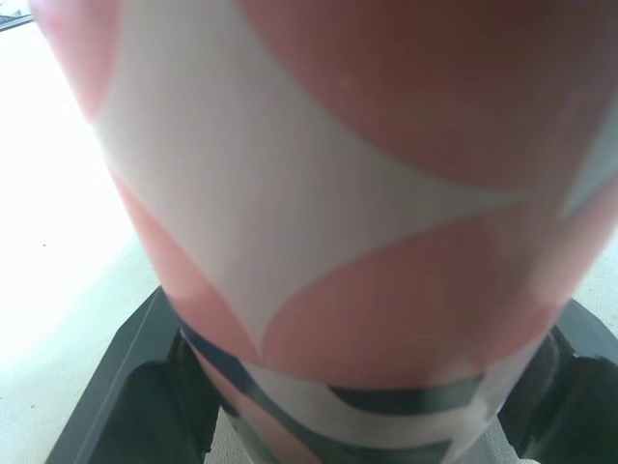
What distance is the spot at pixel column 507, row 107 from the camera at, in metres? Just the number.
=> 0.038
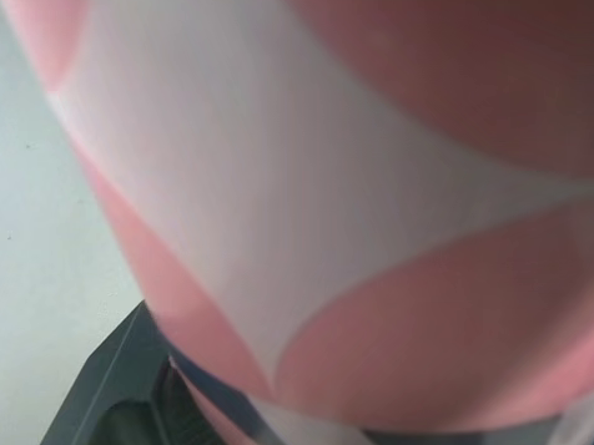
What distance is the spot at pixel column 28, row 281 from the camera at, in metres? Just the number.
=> 0.130
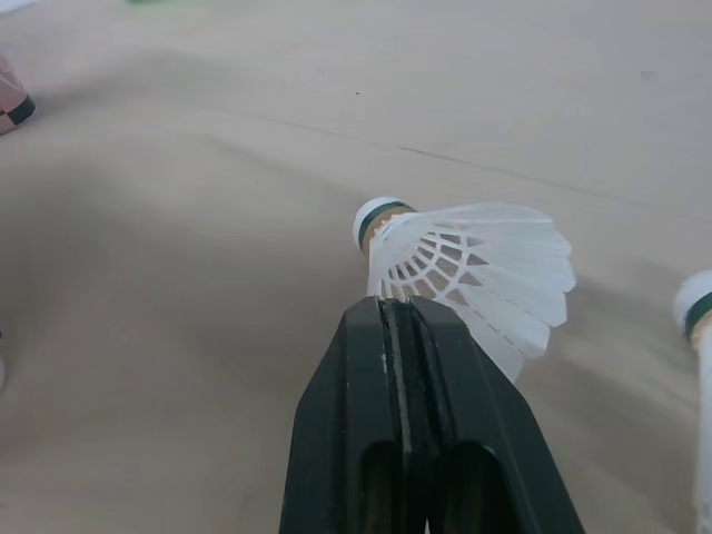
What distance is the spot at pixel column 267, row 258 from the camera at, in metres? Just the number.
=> 0.180
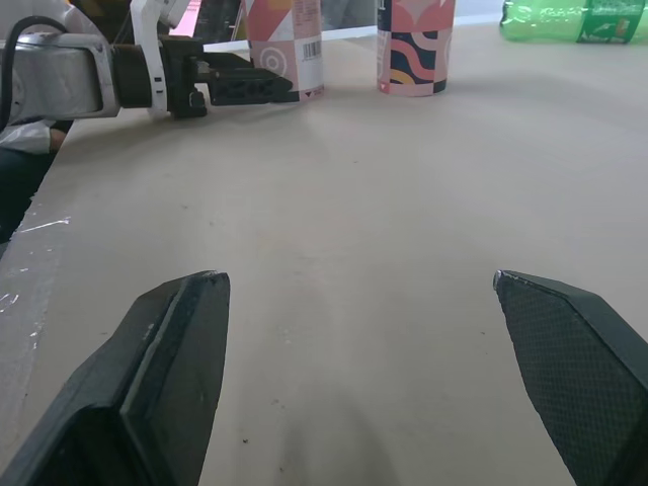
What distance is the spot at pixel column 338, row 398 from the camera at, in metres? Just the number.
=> 0.123
